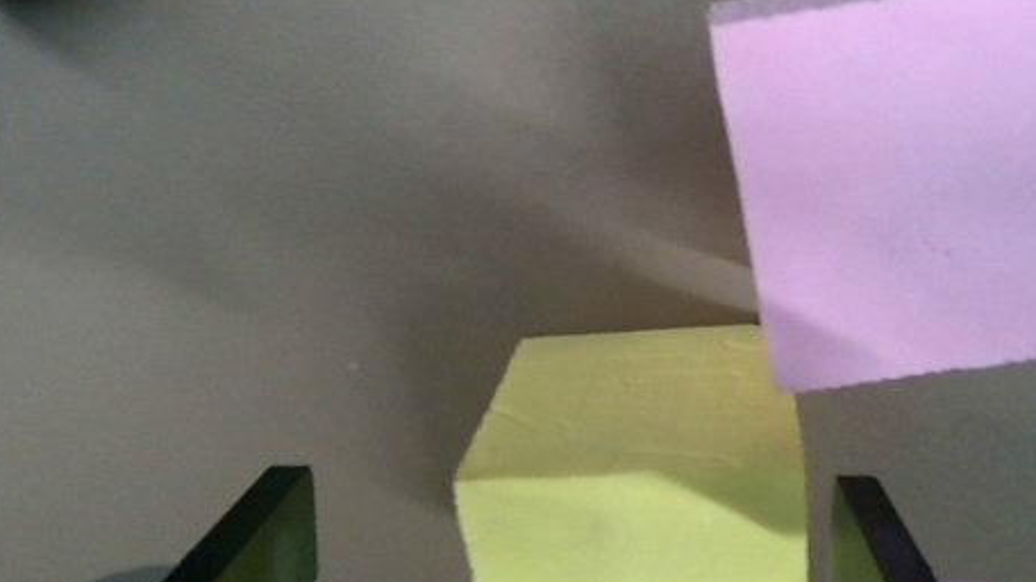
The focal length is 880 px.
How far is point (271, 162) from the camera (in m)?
0.21
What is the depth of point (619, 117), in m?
0.20
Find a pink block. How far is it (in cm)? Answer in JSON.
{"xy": [928, 132], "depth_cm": 13.6}
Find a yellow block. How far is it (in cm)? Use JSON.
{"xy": [630, 483], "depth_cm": 15.7}
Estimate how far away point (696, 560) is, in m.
0.16
